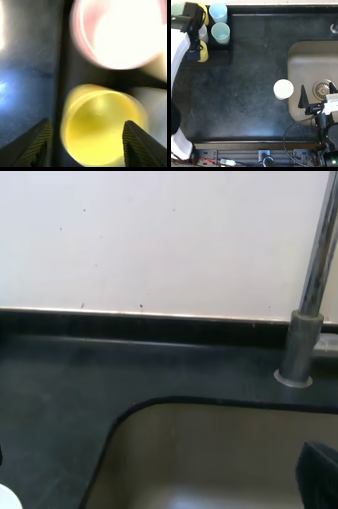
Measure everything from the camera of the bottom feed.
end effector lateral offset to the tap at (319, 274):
right 19.3 cm
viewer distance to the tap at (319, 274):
35.6 cm
